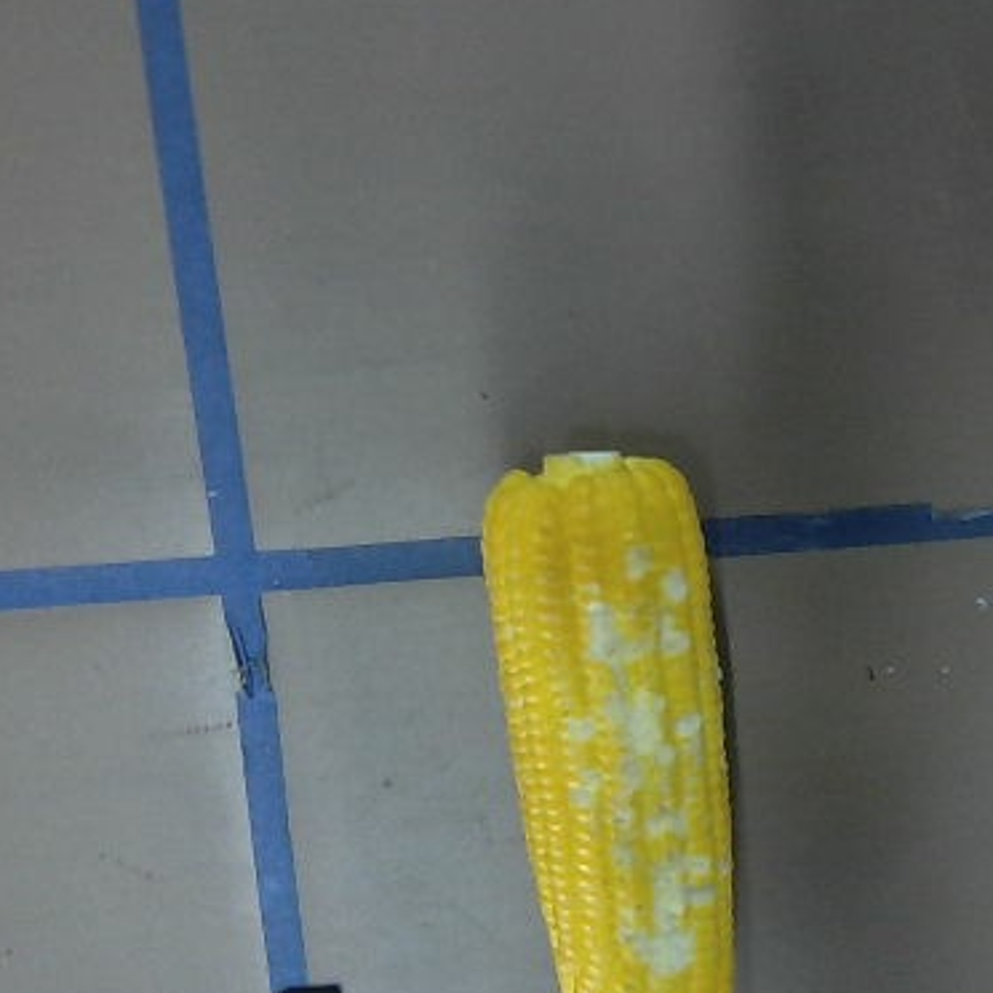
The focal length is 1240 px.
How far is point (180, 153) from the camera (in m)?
0.29
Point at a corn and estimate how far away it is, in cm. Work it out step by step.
Location: (591, 548)
Edge pixels: (527, 828), (728, 800)
Apparent size = sqrt((728 - 527)^2 + (828 - 800)^2) = 203 px
Physical size ≈ 4.7 cm
Distance = focal length * physical size / apparent size = 1240 * 4.7 / 203 = 28.7 cm
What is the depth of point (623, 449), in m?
0.31
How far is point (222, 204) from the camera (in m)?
0.29
